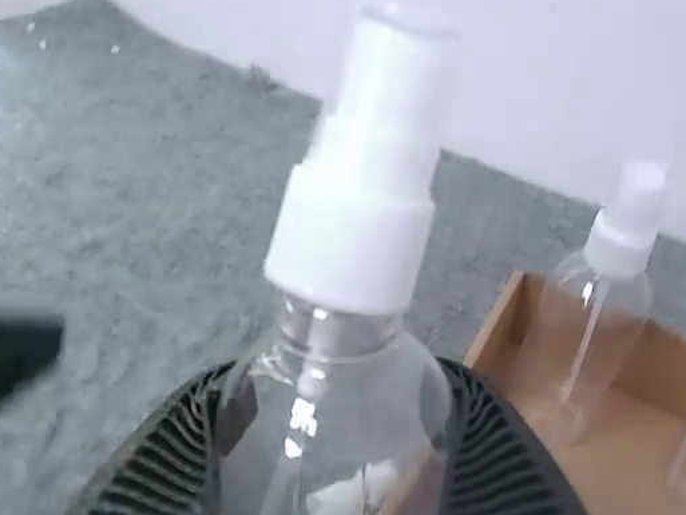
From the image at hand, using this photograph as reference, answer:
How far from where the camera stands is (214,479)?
0.09 metres

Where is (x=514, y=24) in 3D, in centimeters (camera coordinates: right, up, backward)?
(13.5, 18.3, -46.9)

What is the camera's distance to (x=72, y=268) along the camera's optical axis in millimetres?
349

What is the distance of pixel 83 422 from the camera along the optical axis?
27.0 cm

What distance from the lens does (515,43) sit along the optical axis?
18.75 inches

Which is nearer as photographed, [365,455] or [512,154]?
[365,455]

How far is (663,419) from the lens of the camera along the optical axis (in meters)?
0.34

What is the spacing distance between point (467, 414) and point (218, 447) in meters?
0.04

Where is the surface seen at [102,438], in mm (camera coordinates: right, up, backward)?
(-103, -77, -265)

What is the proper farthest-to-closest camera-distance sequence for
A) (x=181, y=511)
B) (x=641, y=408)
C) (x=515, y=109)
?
(x=515, y=109) → (x=641, y=408) → (x=181, y=511)

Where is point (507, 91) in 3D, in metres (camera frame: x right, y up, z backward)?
(0.139, 0.140, -0.502)

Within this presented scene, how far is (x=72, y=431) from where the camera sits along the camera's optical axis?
0.876 ft

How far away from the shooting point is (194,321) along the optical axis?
12.42 inches

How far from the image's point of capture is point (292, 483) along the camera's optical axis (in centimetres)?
10.0

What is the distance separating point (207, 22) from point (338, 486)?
0.62m

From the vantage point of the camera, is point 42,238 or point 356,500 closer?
point 356,500

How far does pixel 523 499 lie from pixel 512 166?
0.48 meters

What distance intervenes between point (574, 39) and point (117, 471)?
0.46 m

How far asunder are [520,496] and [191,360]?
0.23 m

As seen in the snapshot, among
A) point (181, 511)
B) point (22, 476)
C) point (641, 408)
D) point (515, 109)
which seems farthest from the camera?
point (515, 109)

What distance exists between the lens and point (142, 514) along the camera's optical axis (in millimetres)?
86

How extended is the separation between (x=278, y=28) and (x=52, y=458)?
0.45 m

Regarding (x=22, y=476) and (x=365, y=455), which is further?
(x=22, y=476)
